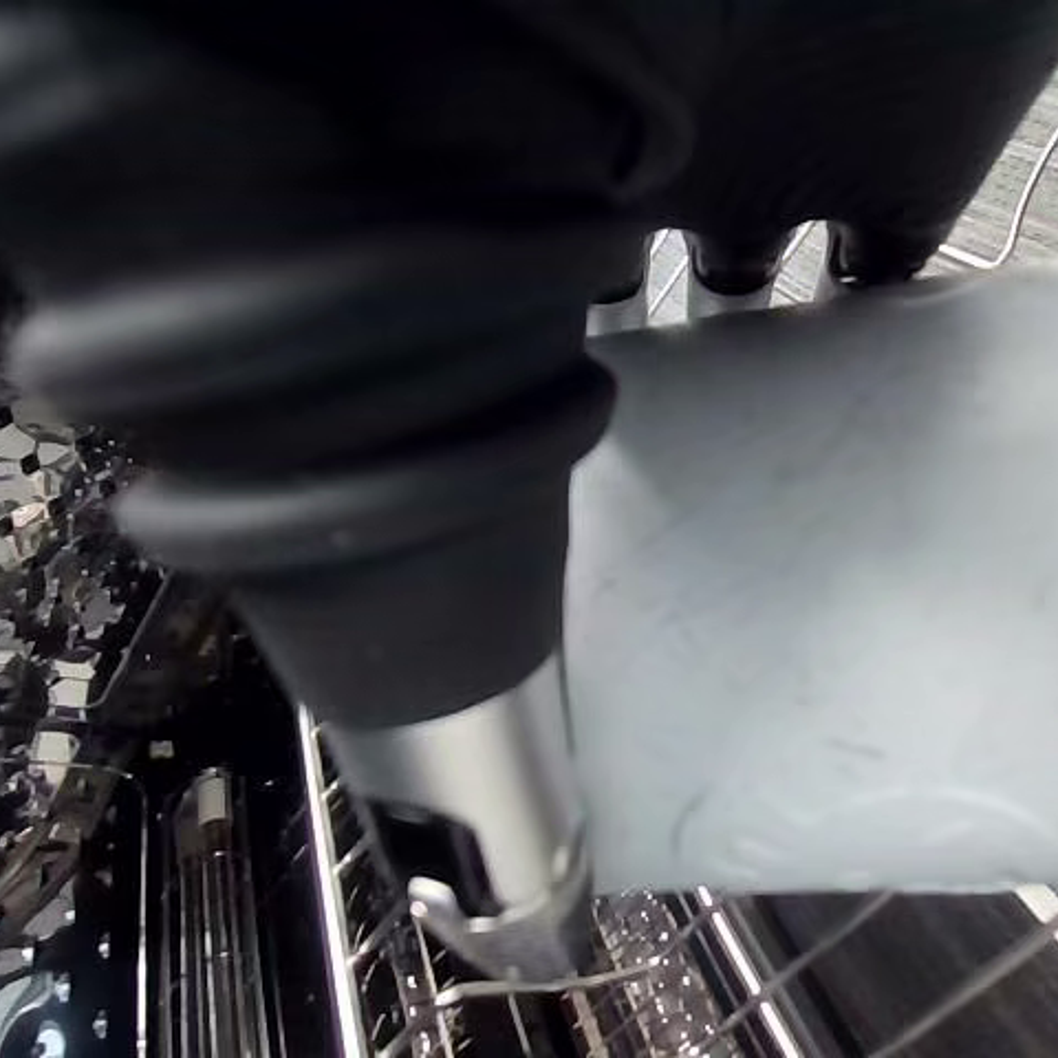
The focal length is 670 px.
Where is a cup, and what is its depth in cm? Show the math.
Pixel: (953, 576)
Edge pixels: (946, 283), (946, 891)
Size in pixels = 891 - 283 = 608 px
True size: about 7.4 cm
Depth = focal length * true size / size in pixels = 670 * 7.4 / 608 = 8.2 cm
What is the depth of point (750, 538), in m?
0.079
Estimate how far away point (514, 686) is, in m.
0.065
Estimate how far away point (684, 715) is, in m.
0.079
